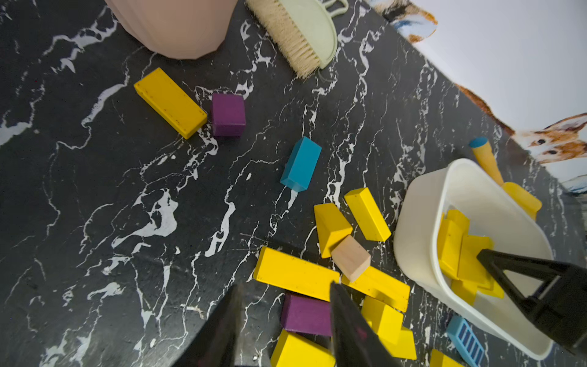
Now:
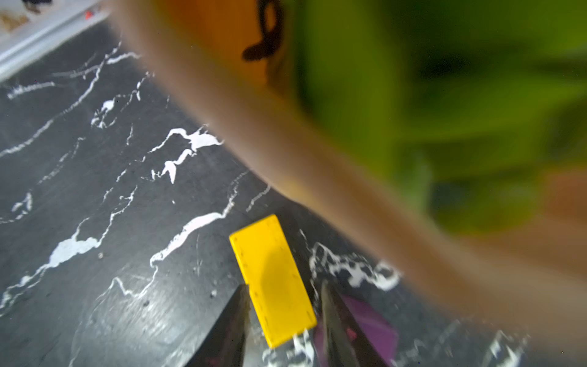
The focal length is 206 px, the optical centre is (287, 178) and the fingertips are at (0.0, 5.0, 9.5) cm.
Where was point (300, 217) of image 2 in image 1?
[180, 74]
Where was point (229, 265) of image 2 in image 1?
[144, 111]
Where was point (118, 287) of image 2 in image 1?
[64, 146]
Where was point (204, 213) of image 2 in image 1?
[110, 86]
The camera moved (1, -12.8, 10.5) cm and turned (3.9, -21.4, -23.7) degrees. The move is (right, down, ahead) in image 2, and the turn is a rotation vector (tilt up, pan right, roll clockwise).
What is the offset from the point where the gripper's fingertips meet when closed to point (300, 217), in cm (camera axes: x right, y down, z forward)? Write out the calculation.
Same point in image 1: (180, 74)
Lens distortion: small, but non-square pixels can throw off triangulation
Estimated depth: about 13.3 cm
Right of the camera = (x - centre x) * depth / focal length = (300 - 287) * 13.3 / 206 = 0.8 cm
Down from the camera = (y - centre y) * depth / focal length = (217 - 178) * 13.3 / 206 = 2.5 cm
From the fingertips = (right, down, depth) - fingertips = (0.8, 2.5, 13.3) - (0.0, 5.0, 9.5) = (0.8, -2.5, 3.8) cm
Is that point where the fingertips would close? no
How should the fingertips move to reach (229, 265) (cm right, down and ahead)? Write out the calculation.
Same point in image 1: (144, 111)
Lens distortion: small
With the camera's turn undone = (144, 111) rotated by (-3.9, 21.4, 23.7) degrees = (267, 105)
Shift in y = 105 - 265 = -160 px
Pixels from centre = 105 - 178 = -73 px
Depth = (focal length * move down - pixels from centre * move ahead) / shift = (206 * (-12.8) - (-73) * 10.5) / (-160) = (-2636.8 - (-766.5)) / (-160) = -1870.3 / (-160) = 11.7 cm
Right of the camera: about -3.3 cm
Down from the camera: about 4.6 cm
From the fingertips = (right, down, depth) - fingertips = (-3.3, 4.6, 11.7) - (0.0, 5.0, 9.5) = (-3.3, -0.4, 2.2) cm
Is that point where the fingertips would close? no
